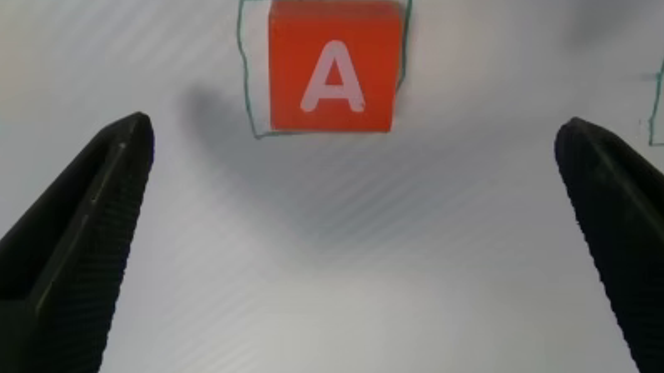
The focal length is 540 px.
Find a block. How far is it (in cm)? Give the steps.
Location: (329, 64)
Edge pixels: (269, 64), (397, 64)
Apparent span = 397 - 269 = 128 px
True span ~ 3.0 cm
Distance = focal length * true span / apparent span = 540 * 3.0 / 128 = 12.7 cm
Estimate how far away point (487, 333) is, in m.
0.19
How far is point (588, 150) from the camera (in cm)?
11.2
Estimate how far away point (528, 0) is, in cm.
13.1
